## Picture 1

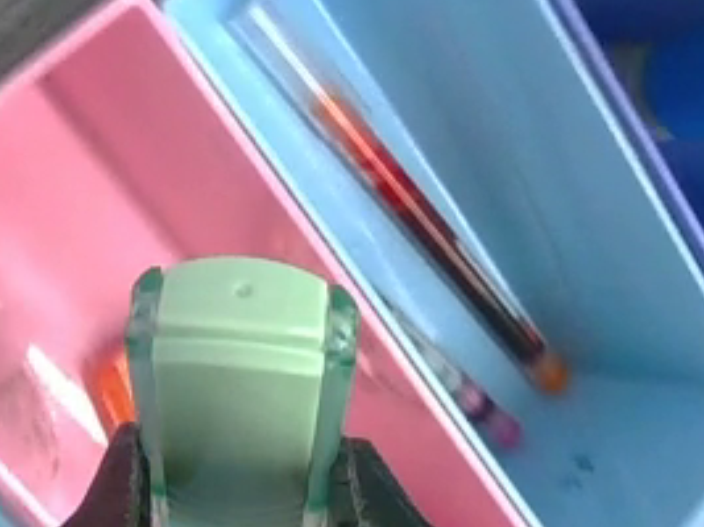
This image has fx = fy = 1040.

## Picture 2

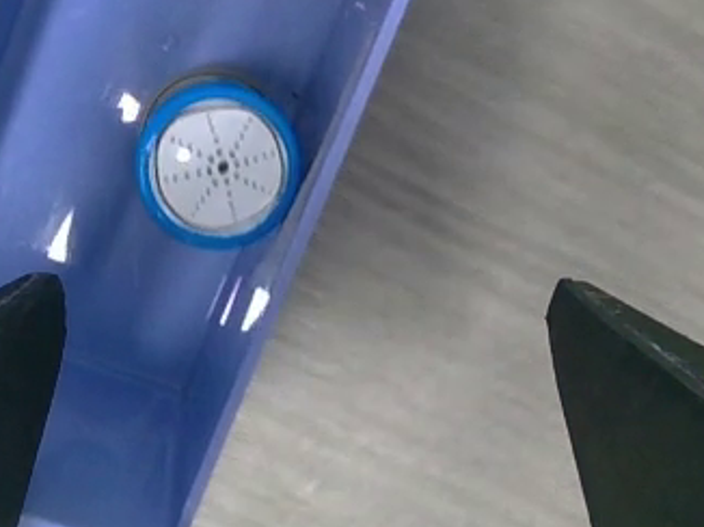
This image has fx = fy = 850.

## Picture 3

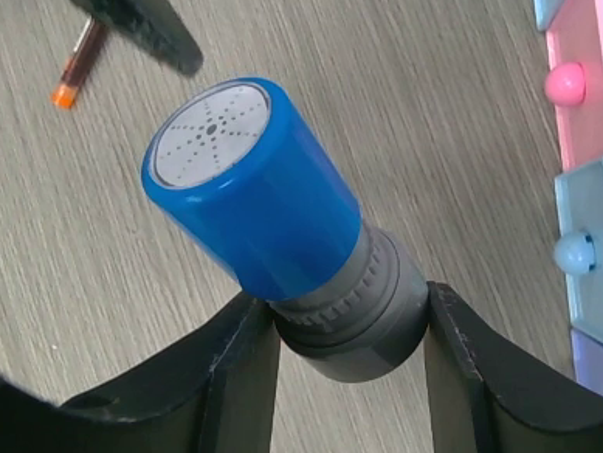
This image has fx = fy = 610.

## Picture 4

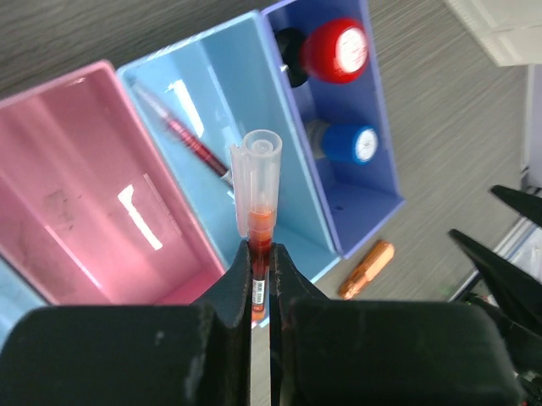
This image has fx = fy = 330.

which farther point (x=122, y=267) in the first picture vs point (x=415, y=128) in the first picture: point (x=415, y=128) in the first picture
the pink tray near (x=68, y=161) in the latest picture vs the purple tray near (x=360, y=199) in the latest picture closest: the pink tray
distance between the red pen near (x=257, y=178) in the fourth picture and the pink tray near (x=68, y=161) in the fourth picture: 6 in
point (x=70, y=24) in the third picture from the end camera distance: 7 in
